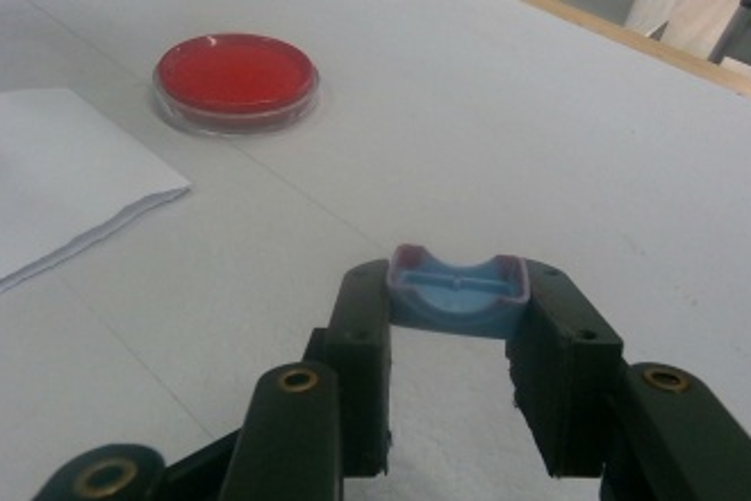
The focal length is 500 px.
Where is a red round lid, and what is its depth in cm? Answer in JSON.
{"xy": [224, 74], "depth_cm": 24.6}
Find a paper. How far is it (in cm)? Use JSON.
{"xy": [39, 176], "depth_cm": 19.1}
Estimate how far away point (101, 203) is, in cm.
18.6
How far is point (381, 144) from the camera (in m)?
0.245
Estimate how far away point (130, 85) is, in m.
0.251
